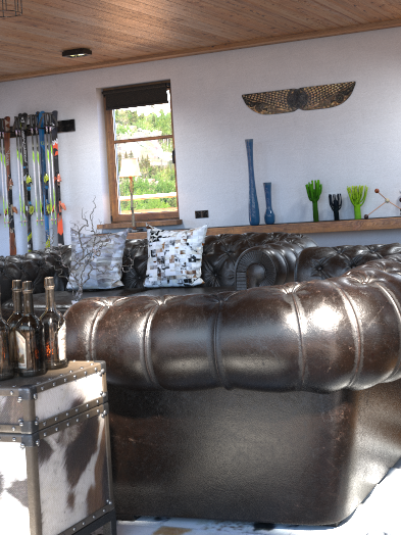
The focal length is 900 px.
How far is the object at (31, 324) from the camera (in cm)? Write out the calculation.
Endpoints: (25, 283), (32, 376)
True span: about 28.8 cm
Span in the image = sqrt((32 - 25)^2 + (376 - 283)^2) = 93 px
Distance = focal length * true span / span in the image = 900 * 28.8 / 93 = 278.7 cm
